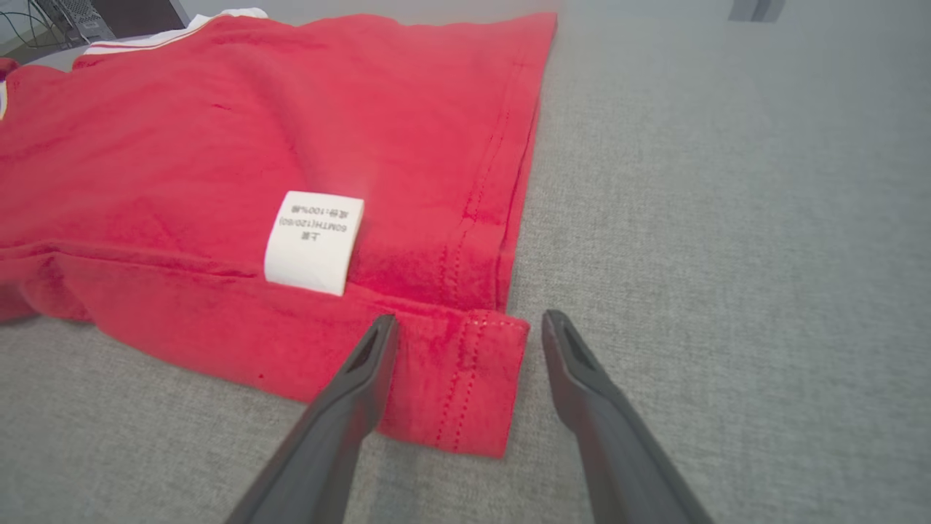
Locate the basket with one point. I can't find the basket in this picture.
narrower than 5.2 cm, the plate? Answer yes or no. I'd need a view that shows the plate, and this one doesn't.
Where in the image do you see a white label, and how far from the camera (in centimetres)? 313,244, 10.9 cm
